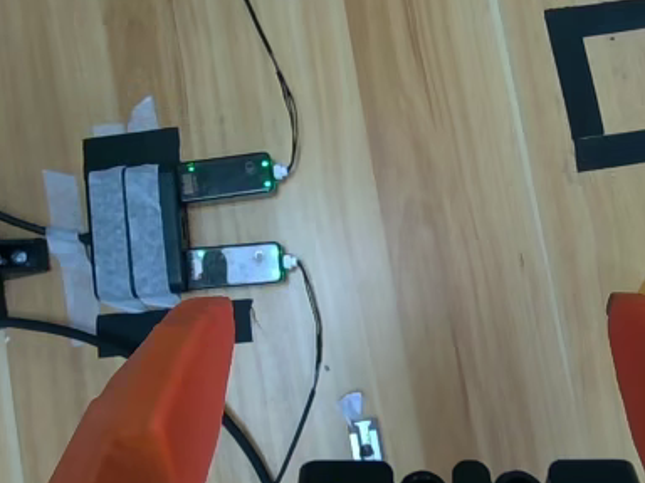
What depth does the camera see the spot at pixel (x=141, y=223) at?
I'd say 14.8 inches.
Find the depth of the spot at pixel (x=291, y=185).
Around 15.5 inches.
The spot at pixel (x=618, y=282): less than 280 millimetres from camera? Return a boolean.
false
